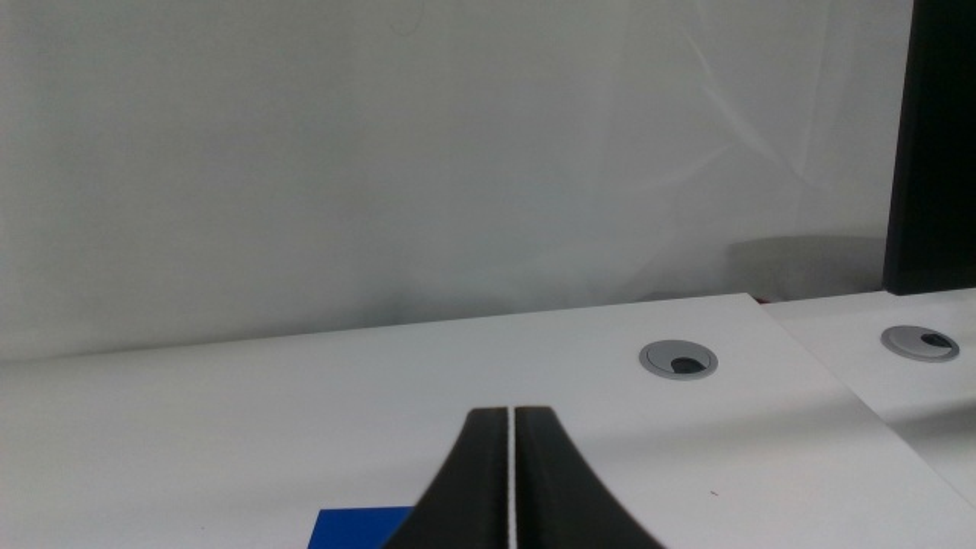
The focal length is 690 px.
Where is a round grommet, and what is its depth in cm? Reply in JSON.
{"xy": [676, 359], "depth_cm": 52.7}
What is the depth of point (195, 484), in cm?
41.5
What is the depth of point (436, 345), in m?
0.561
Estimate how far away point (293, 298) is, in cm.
59.6
